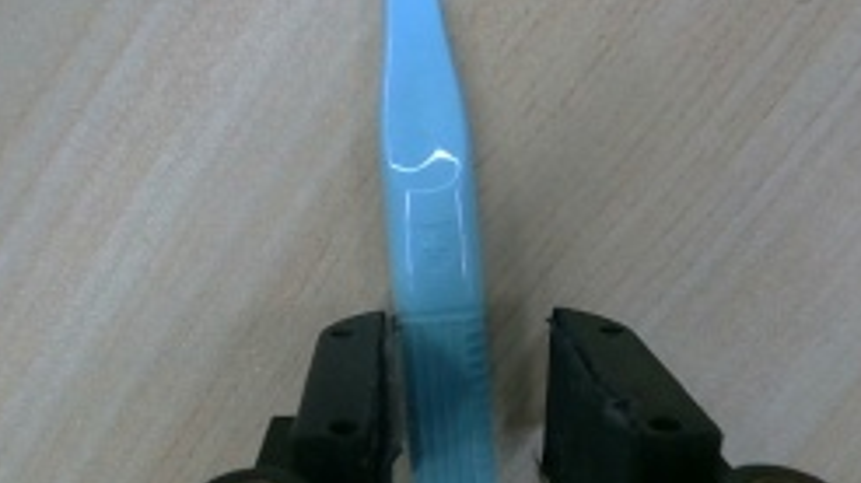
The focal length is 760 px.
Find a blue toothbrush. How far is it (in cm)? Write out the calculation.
Pixel: (432, 229)
Endpoints: (398, 323), (485, 315)
Size in pixels = √((485 − 398)² + (323 − 315)²) = 87 px
Actual size ≈ 1.2 cm
Distance = focal length × actual size ÷ size in pixels = 760 × 1.2 ÷ 87 = 10.5 cm
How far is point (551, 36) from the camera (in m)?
0.103
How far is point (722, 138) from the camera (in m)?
0.106
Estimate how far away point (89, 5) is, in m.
0.103
